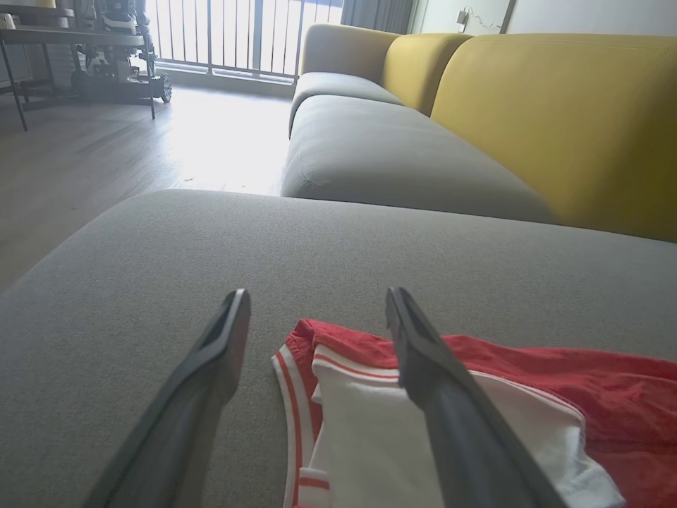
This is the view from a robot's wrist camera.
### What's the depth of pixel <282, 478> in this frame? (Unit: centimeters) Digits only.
18.2

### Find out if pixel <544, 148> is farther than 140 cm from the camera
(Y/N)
N.

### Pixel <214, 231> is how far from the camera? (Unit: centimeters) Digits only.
36.7

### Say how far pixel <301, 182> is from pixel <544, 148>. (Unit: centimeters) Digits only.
59.2

